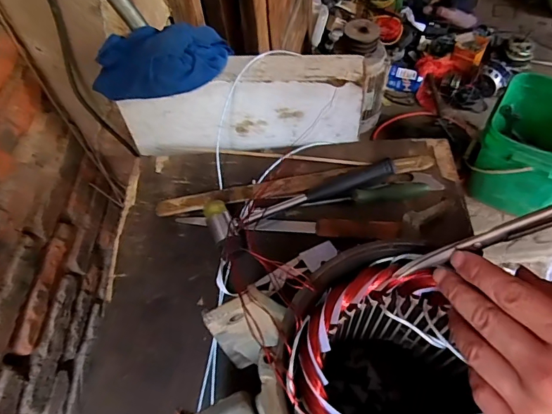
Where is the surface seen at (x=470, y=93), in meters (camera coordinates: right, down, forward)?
(0.739, -0.432, 1.582)

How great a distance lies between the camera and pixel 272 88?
0.572 metres

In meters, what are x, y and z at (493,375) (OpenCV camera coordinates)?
(0.127, 0.099, 0.243)

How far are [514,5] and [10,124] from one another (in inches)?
78.00

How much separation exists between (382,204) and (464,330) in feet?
0.999

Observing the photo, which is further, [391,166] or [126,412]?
[391,166]

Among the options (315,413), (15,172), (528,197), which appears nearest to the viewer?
(315,413)

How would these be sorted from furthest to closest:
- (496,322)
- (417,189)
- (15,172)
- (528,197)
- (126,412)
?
(528,197), (15,172), (417,189), (126,412), (496,322)

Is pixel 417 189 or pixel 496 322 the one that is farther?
pixel 417 189

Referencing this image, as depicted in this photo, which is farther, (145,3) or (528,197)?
(528,197)

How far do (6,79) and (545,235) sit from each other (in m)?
1.482

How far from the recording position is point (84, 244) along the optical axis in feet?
2.636

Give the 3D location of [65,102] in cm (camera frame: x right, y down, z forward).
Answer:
(-38.1, -18.8, 76.2)

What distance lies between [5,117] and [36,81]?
0.348 ft

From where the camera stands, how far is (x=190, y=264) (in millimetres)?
550

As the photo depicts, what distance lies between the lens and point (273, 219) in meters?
0.571

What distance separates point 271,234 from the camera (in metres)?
0.562

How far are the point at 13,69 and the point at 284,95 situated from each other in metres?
0.414

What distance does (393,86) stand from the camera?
5.559ft

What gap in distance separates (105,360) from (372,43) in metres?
1.194

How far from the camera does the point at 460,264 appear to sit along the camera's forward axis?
0.277m

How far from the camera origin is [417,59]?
174.2cm

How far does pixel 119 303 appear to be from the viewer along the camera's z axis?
0.515 meters
